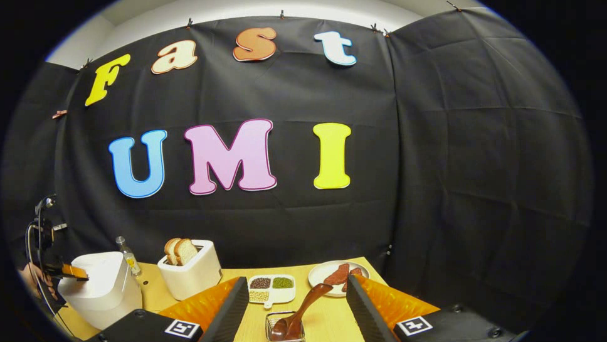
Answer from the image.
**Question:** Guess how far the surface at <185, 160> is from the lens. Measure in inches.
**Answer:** 27.4 in

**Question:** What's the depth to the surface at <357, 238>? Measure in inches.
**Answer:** 35.4 in

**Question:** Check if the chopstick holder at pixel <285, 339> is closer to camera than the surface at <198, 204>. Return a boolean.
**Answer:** True

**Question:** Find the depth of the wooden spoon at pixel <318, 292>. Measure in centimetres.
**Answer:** 30.9 cm

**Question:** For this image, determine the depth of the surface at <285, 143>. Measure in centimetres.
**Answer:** 80.1 cm

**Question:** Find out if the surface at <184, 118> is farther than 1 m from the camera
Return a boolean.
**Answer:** False

